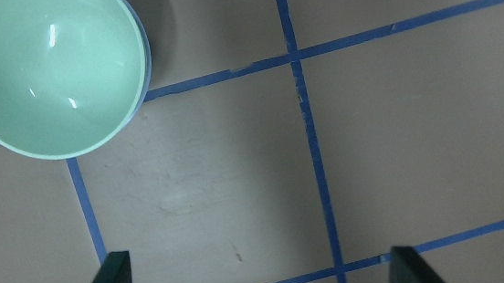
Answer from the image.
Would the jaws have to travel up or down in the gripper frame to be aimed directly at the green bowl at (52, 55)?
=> up
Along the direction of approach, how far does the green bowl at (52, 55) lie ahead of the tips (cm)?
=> 24.1 cm
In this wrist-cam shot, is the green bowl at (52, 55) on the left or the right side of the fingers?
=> left
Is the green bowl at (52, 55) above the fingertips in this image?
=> yes
